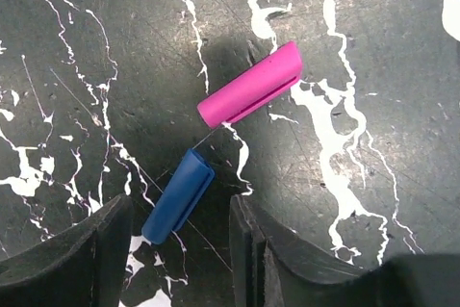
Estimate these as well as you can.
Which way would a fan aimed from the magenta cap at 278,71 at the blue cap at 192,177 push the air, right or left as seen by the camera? left
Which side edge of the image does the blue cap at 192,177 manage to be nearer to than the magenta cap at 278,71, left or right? left
